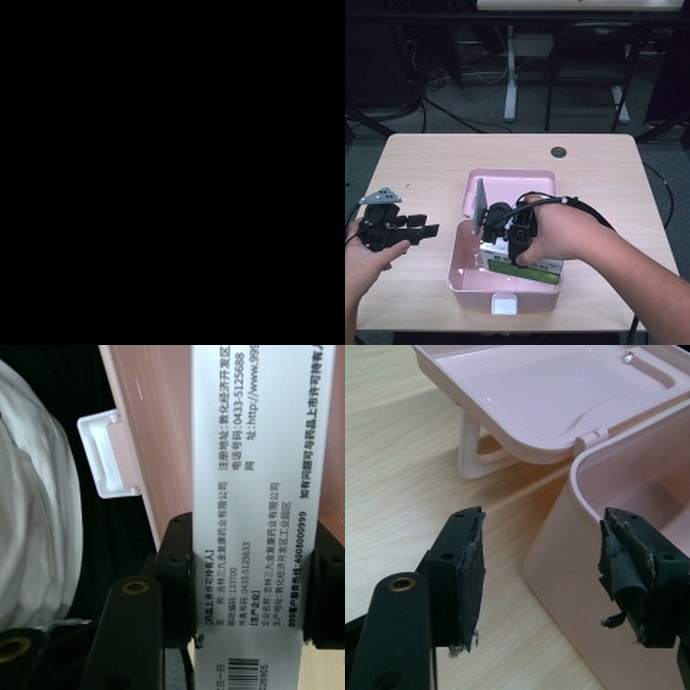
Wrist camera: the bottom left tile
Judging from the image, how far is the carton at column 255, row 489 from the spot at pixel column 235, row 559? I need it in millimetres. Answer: 19
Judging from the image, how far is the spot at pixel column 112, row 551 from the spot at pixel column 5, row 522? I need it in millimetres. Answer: 131
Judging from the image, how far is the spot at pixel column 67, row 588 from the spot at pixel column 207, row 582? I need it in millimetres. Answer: 353
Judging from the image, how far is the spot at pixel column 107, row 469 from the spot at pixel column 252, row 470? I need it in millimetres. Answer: 123
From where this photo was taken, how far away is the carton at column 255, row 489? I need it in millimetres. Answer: 74
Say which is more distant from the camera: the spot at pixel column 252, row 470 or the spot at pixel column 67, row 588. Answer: spot at pixel column 67, row 588
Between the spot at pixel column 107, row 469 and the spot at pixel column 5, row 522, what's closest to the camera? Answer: spot at pixel column 107, row 469
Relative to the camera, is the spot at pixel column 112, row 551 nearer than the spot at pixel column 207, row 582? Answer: no
